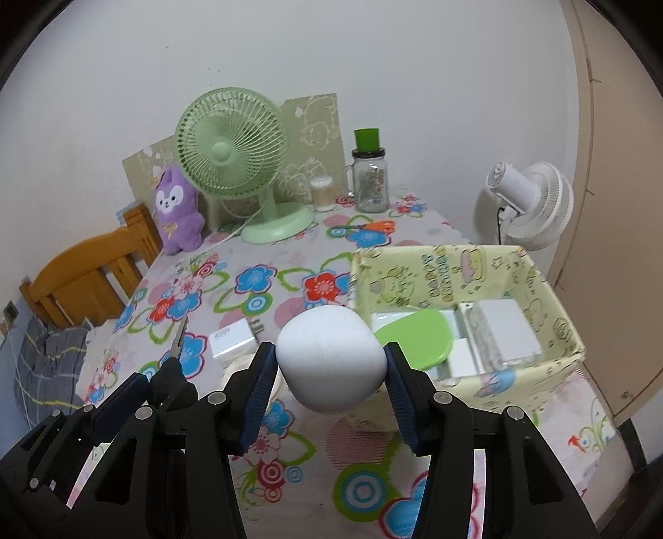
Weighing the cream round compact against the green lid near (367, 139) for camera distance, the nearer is the cream round compact.
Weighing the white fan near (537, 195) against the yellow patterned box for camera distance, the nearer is the yellow patterned box.
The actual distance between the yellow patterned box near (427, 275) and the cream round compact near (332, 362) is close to 19.1 centimetres.
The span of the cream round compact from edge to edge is 4.6 centimetres.
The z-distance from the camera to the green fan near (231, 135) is 33.8 centimetres.
